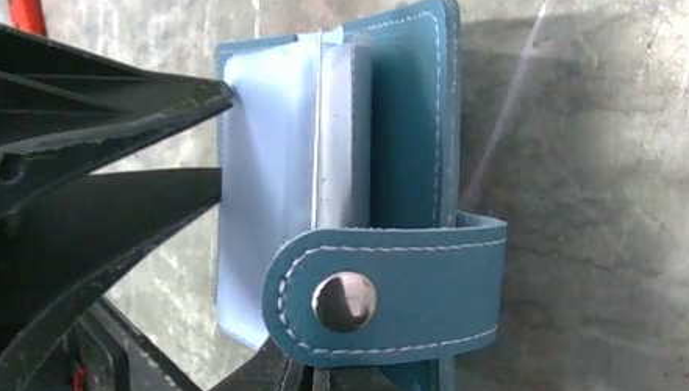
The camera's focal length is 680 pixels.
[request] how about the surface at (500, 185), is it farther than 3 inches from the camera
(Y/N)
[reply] Y
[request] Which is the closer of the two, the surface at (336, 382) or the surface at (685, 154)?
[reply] the surface at (336, 382)
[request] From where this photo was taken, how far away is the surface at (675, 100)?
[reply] approximately 4.8 inches
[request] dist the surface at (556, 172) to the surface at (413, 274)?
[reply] approximately 2.0 inches
